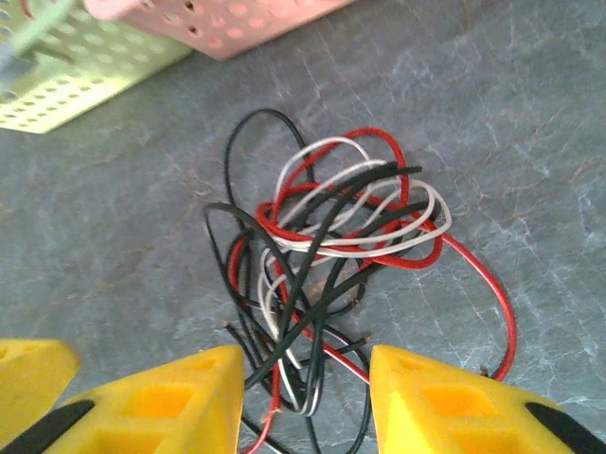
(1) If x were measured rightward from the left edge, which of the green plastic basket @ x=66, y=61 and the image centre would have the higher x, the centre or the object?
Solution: the centre
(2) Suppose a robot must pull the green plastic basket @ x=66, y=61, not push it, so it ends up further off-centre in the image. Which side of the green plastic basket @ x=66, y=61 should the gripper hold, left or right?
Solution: left
